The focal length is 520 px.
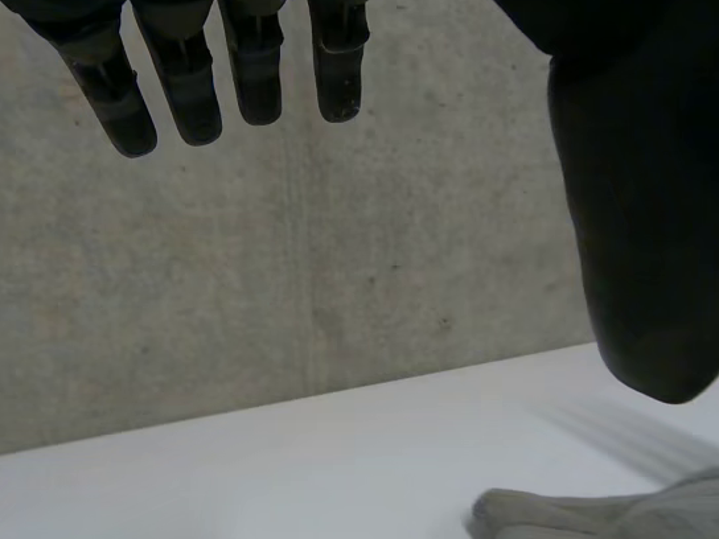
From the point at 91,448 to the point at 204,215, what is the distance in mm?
306

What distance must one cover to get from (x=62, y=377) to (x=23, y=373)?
42 mm

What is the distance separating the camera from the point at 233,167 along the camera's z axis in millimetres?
653

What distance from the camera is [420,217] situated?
75.1 cm

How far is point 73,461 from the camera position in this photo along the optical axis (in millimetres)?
568

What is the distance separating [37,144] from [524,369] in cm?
71.0

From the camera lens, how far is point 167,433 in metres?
0.62

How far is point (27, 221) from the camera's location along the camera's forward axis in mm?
581

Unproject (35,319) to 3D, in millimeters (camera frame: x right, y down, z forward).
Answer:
(-378, 58, 594)

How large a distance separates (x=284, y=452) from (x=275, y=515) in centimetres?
10.6

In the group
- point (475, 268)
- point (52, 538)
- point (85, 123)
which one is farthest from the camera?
point (475, 268)

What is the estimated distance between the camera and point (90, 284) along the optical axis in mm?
611

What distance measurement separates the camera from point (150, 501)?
49.5 centimetres

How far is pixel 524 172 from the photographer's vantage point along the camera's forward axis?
0.80 meters

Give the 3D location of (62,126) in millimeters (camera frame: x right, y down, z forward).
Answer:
(-334, -161, 584)

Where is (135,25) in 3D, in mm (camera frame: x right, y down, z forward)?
(-256, -278, 598)

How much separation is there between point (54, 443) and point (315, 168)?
0.47m

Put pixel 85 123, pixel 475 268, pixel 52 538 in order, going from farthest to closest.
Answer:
pixel 475 268, pixel 85 123, pixel 52 538

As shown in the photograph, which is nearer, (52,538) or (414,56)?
(52,538)

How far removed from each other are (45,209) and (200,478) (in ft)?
1.15

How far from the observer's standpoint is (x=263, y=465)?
558 mm

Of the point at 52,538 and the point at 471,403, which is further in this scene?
the point at 471,403

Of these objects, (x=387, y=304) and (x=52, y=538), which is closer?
(x=52, y=538)
